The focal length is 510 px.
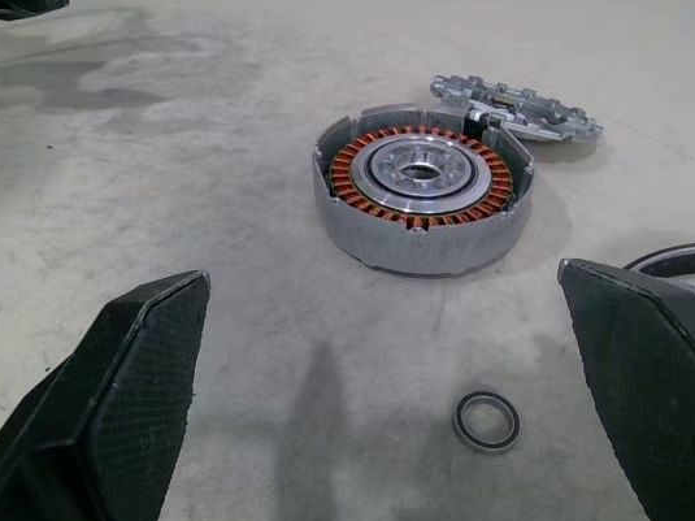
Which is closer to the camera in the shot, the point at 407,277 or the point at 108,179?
the point at 407,277

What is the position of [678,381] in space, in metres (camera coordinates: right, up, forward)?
(0.044, -0.016, 0.068)

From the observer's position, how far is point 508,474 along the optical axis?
14.8 cm

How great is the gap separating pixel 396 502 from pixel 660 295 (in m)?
0.10

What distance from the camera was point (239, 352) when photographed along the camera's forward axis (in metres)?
0.18

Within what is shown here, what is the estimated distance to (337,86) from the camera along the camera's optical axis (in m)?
0.34

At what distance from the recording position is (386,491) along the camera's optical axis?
0.15m

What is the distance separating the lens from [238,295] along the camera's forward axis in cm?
20.3

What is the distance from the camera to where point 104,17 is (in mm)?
432

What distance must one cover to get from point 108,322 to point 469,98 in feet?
0.82

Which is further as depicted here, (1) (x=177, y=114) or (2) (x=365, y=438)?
(1) (x=177, y=114)

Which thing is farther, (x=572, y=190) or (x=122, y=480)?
(x=572, y=190)

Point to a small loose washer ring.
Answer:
(486,421)

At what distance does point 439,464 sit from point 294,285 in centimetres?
8.9

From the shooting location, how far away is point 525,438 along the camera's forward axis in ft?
0.51

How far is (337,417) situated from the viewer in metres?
0.16

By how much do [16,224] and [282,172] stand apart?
130 mm

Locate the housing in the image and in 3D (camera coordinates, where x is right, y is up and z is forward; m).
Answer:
[425, 200], at (0.032, 0.024, 0.210)

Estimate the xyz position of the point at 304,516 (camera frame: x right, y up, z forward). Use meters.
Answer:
(-0.012, -0.071, 0.142)
